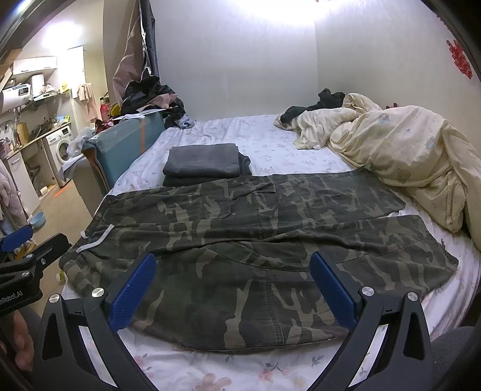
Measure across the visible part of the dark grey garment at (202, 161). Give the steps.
Actual size ≈ 24.3 cm
Endpoints: (165, 163), (237, 160)
Apparent size = √((237 - 165)² + (163 - 160)²) = 72 px
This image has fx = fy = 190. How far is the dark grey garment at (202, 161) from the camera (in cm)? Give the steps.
Depth = focal length × actual size / apparent size = 190 × 24.3 / 72 = 64.1 cm
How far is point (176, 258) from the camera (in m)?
0.329
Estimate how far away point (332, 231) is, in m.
0.359
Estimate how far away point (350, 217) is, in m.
0.390
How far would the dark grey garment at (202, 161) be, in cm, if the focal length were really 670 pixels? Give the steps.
Depth = focal length × actual size / apparent size = 670 × 24.3 / 72 = 226.1 cm
